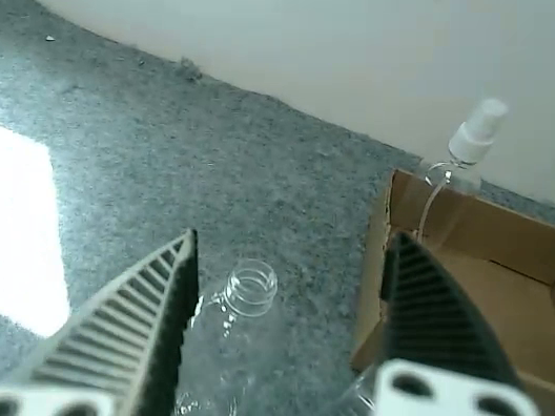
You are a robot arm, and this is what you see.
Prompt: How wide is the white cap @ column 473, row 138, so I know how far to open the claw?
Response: 2.0 centimeters

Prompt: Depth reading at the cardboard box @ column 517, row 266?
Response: 39.1 centimeters

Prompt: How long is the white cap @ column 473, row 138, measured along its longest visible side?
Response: 4.3 centimeters

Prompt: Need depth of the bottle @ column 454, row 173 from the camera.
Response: 32.2 centimeters

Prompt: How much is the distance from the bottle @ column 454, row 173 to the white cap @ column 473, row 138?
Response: 3.2 centimeters

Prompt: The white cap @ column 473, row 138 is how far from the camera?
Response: 30.0 centimeters

